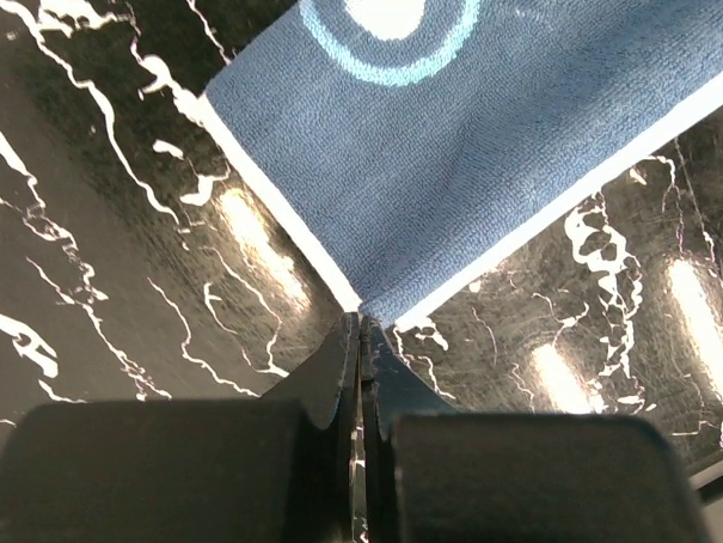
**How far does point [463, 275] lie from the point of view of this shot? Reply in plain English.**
In this image, the depth of point [463, 275] is roughly 15.4 cm.

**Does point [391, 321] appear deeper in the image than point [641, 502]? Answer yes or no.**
yes

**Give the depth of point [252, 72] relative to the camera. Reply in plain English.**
Point [252, 72] appears at a camera distance of 17.1 cm.

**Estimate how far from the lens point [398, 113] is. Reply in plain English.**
Measured from the camera, point [398, 113] is 17.2 cm away.

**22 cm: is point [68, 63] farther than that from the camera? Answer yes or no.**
no

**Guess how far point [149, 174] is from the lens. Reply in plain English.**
Point [149, 174] appears at a camera distance of 19.1 cm.

